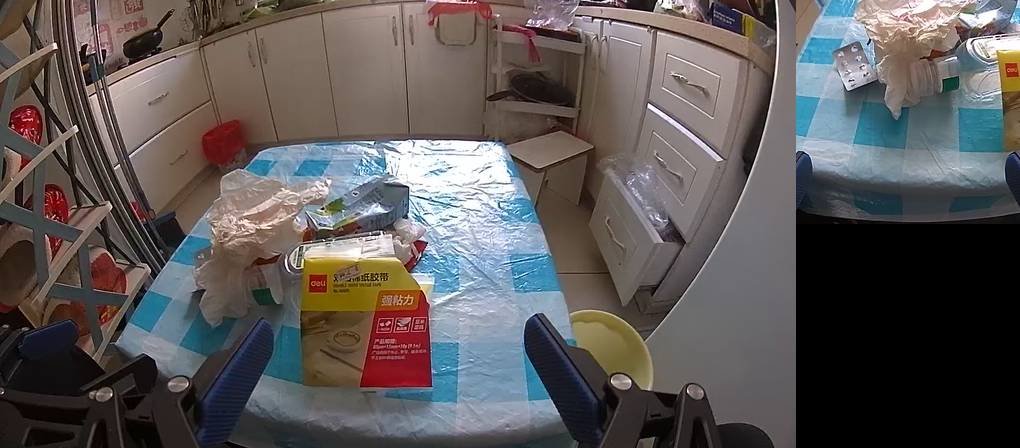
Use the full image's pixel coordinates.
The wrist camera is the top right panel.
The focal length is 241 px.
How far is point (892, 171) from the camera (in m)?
0.23
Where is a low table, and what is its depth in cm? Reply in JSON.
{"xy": [869, 144], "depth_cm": 24.8}
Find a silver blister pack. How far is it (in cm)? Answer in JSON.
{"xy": [855, 65], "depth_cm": 32.2}
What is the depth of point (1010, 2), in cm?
34.3
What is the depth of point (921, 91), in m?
0.26
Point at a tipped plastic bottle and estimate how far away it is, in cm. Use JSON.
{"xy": [940, 76], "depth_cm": 25.2}
